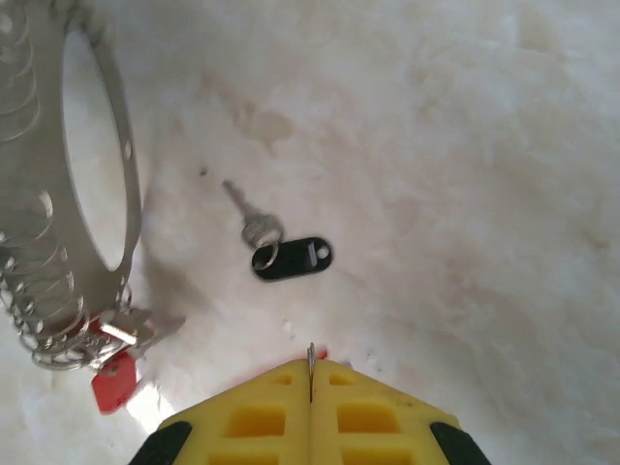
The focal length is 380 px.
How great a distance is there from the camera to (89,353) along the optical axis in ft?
0.539

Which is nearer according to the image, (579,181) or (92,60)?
(579,181)

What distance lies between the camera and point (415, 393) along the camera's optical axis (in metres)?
0.212

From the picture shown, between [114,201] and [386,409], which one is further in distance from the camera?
[114,201]

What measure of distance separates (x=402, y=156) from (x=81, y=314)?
19.6cm

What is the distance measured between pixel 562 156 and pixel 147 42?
0.954 ft

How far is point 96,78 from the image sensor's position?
26.1cm

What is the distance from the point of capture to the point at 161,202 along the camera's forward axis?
9.46 inches

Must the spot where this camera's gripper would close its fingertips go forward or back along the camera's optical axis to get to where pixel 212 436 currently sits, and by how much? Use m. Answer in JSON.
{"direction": "back", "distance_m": 0.032}

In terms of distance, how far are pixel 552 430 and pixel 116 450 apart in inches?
9.45

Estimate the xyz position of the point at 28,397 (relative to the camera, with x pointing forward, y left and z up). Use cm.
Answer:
(21.5, 16.1, -9.2)

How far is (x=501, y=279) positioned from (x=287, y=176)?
0.144m

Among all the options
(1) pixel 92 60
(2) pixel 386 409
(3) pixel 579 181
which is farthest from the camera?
(1) pixel 92 60

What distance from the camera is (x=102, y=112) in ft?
0.838

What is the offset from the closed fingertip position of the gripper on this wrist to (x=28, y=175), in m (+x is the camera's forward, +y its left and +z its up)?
(0.039, 0.099, 0.057)

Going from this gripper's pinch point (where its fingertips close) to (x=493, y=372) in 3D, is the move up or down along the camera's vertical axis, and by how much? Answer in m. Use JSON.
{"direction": "down", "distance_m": 0.042}

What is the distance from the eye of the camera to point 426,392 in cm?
21.2

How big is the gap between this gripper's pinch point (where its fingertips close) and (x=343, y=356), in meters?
0.130

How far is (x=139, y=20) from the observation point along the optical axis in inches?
10.69

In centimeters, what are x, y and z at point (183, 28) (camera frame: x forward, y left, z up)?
(26.9, 9.0, 14.8)

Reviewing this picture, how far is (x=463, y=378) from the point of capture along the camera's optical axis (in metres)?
0.214

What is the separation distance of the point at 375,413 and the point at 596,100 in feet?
0.920

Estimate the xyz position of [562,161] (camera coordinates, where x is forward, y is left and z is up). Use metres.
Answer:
(0.241, -0.161, 0.048)

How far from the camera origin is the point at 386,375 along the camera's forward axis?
0.705 ft

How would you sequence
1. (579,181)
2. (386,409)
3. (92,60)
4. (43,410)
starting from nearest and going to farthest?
(386,409)
(43,410)
(579,181)
(92,60)

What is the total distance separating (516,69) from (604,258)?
13.5cm
